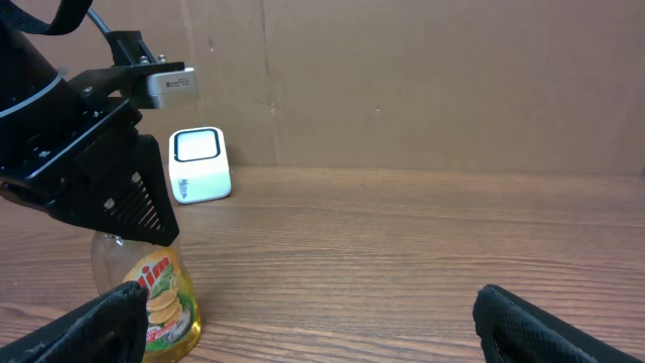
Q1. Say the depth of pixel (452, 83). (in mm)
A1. I'd estimate 547 mm.

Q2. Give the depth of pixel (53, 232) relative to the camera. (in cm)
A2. 45.8 cm.

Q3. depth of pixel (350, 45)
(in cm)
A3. Around 54.3 cm.

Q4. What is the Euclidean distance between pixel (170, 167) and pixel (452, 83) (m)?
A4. Best guess: 0.477 m.

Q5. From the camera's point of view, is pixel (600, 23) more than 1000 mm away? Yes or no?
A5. No.

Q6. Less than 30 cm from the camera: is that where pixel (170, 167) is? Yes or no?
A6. No.

